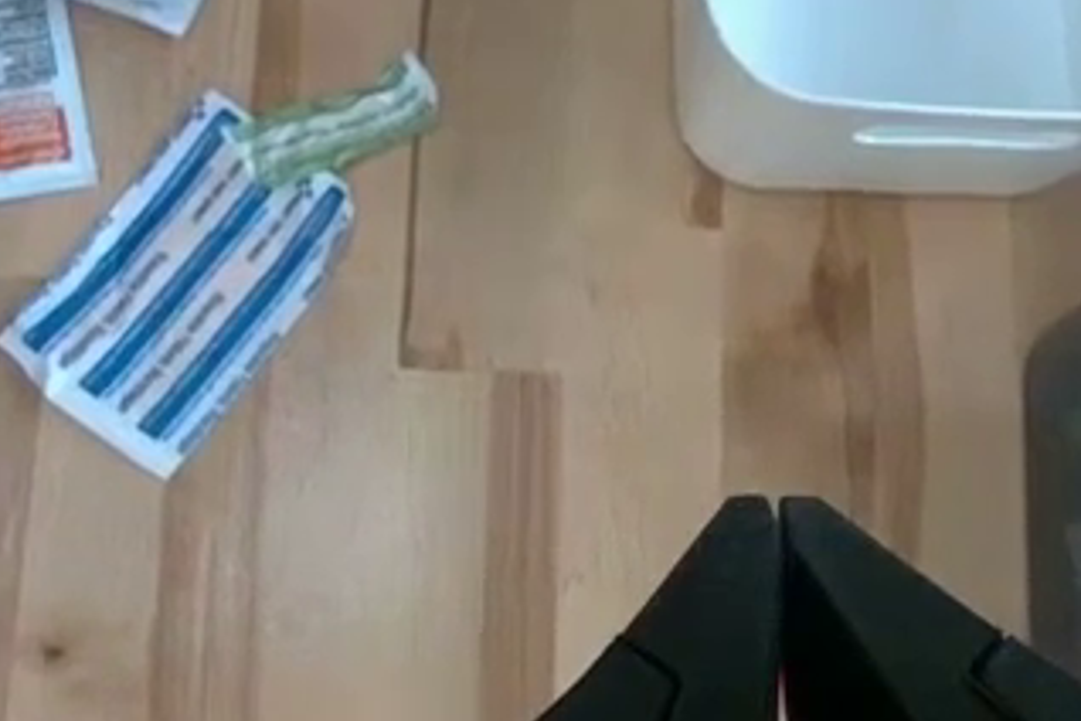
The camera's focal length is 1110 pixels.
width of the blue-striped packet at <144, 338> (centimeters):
7.6
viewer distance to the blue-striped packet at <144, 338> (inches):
11.2
